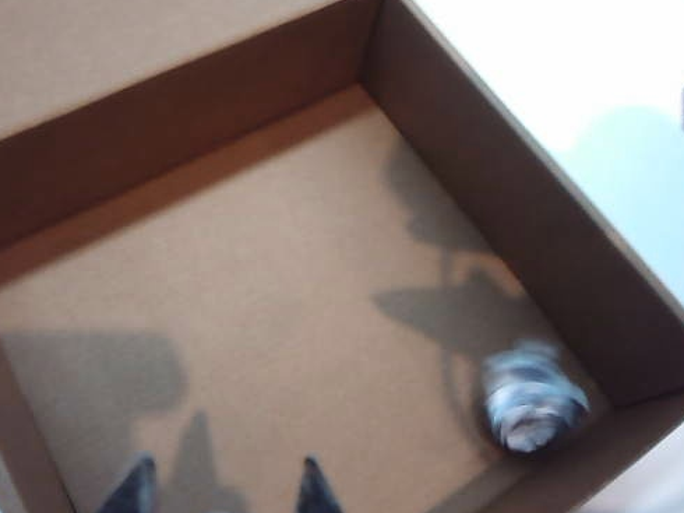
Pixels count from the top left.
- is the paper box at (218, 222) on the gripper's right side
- Nope
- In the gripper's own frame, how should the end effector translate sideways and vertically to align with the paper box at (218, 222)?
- The sideways and vertical offset from the gripper's axis to the paper box at (218, 222) is 2.4 cm to the left and 5.1 cm down.
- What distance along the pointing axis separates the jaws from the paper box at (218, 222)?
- The gripper's remaining advance to be level with the paper box at (218, 222) is 17.5 cm.
